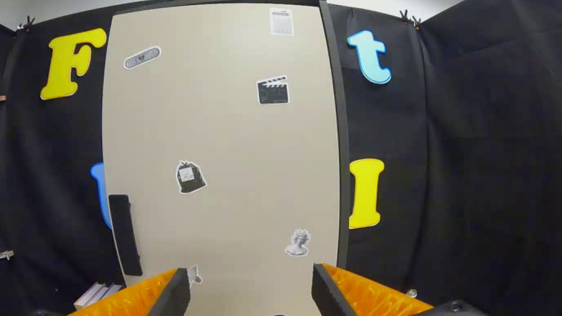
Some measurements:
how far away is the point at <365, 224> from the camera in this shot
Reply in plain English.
The depth is 42.5 inches.
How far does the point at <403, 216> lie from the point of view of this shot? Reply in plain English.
I'd estimate 43.8 inches.
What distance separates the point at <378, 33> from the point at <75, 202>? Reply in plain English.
I get 58.7 inches.
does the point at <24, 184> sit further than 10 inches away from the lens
yep
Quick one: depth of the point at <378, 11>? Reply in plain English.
Depth: 43.7 inches.
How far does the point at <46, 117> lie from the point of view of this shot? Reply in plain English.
About 26.0 inches from the camera.
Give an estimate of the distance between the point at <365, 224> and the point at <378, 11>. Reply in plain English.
Roughly 46.4 inches.
